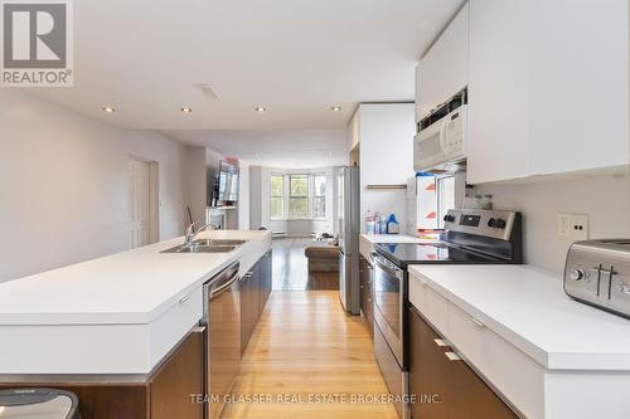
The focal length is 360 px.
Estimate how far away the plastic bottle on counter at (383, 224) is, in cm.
364.8
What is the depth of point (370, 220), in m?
3.686
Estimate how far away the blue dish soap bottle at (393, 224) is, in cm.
363.1
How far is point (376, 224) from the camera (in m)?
3.646
